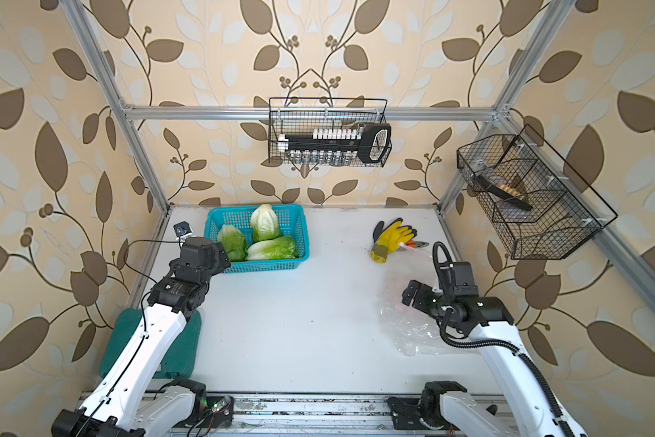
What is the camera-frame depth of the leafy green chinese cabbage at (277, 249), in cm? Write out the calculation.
Edge pixels: (258, 252), (296, 246)
Real size ≈ 12.9 cm
Size in the image = √((296 - 258)² + (252 - 246)²) = 38 px
Focal length ≈ 290 px
Depth = focal length × real size / size in the image = 290 × 12.9 / 38 = 98.4 cm
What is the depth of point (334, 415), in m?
0.76
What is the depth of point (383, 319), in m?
0.89
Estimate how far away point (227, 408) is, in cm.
75.4
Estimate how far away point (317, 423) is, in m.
0.74
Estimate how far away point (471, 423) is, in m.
0.55
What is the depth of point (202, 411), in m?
0.68
